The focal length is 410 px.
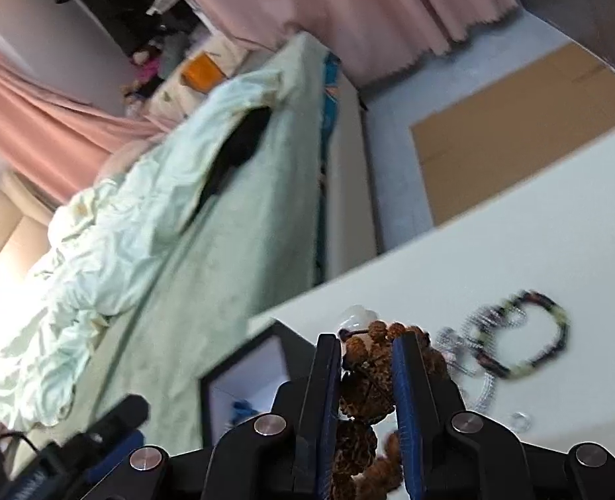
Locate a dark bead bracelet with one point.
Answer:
(529, 337)

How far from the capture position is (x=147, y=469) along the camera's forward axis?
0.07m

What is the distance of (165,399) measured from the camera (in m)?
0.49

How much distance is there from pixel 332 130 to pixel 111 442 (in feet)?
3.36

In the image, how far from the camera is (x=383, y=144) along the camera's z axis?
1396 mm

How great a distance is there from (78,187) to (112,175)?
2.636 ft

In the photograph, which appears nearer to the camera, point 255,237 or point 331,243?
point 255,237

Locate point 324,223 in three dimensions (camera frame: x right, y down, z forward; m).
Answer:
(0.033, -0.053, 0.821)

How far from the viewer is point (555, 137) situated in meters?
0.86

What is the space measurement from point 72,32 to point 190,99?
1.17 metres

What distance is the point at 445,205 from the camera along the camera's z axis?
39.89 inches

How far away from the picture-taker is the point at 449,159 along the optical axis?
43.58 inches

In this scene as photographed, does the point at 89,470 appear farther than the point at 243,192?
No

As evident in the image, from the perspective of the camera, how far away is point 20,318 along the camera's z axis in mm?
1154

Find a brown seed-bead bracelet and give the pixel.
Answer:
[361, 450]

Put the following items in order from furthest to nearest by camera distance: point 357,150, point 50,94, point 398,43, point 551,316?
1. point 50,94
2. point 398,43
3. point 357,150
4. point 551,316

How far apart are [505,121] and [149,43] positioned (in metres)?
2.28

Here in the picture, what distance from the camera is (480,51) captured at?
1357mm

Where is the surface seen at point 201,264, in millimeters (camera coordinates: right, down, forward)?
(-180, 25, 676)
